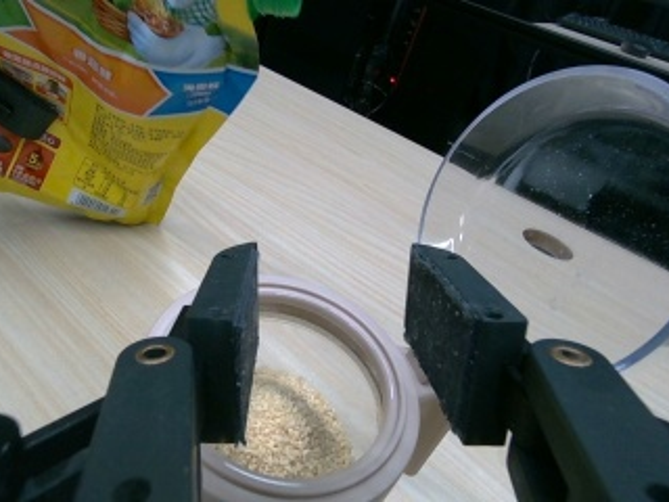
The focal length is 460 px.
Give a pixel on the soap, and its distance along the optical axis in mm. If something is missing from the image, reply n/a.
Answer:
n/a
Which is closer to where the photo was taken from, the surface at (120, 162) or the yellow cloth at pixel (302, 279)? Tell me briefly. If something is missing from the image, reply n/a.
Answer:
n/a
Is the surface at (193, 270) farther from the camera than the lid at pixel (582, 197), or is it the other way around? Tell me briefly. If something is missing from the image, reply n/a.
Answer:
I think the surface at (193, 270).
Is the surface at (504, 377) nearer to the point the photo was taken from than the surface at (665, 392)? (Y/N)
Answer:
Y
